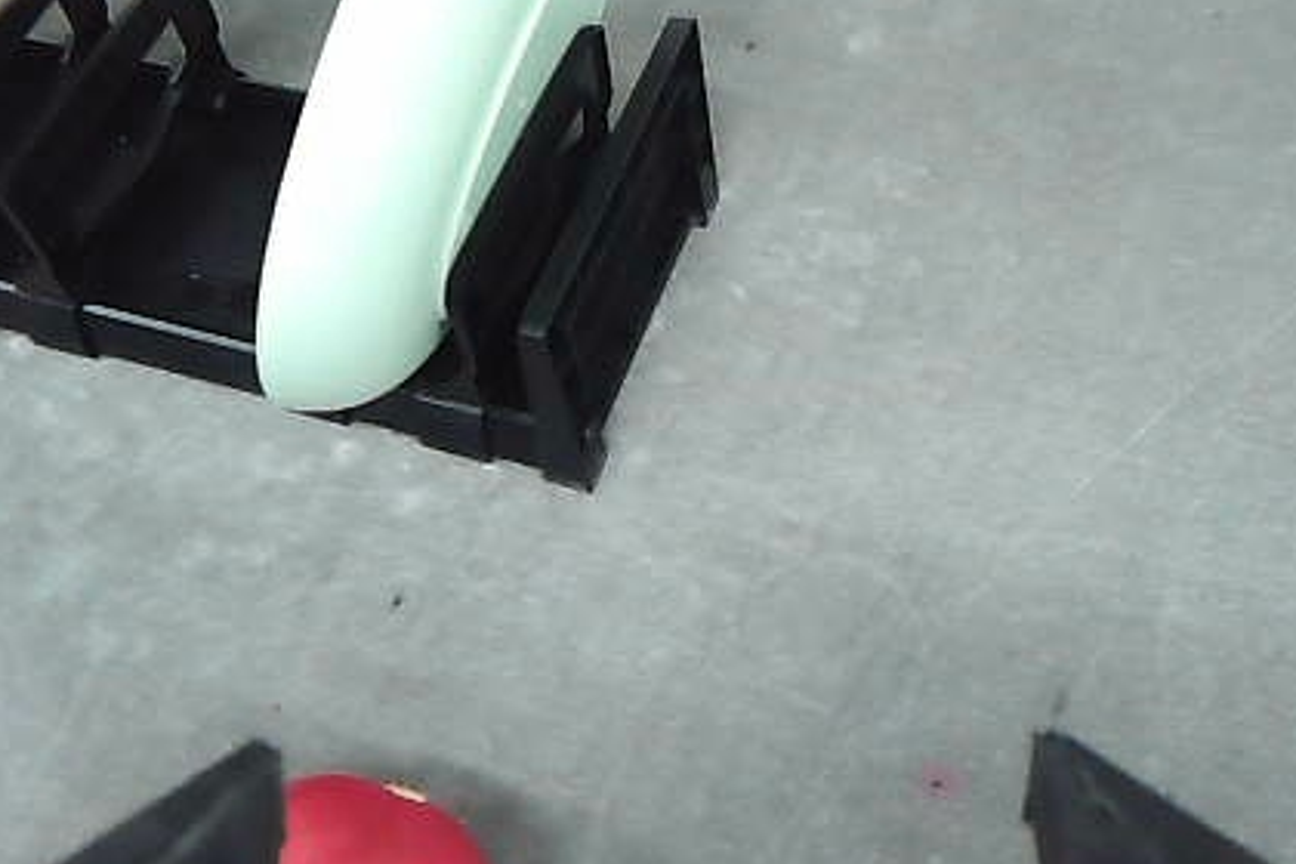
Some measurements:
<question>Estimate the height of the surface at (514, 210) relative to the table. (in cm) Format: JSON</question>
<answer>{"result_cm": 7.0}</answer>
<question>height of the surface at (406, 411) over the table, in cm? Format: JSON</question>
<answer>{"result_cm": 1.5}</answer>
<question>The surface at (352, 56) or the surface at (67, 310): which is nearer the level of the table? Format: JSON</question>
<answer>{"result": "surface at (67, 310)"}</answer>
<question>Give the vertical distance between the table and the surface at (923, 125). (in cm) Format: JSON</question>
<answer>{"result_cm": 0.0}</answer>
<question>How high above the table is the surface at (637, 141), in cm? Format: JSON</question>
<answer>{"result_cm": 7.7}</answer>
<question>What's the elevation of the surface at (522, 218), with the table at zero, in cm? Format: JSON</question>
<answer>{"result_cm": 6.5}</answer>
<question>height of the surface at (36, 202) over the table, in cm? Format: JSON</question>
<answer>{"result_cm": 6.6}</answer>
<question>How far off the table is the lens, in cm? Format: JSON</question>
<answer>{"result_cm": 35.9}</answer>
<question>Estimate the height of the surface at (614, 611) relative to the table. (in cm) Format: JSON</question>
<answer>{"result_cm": 0.0}</answer>
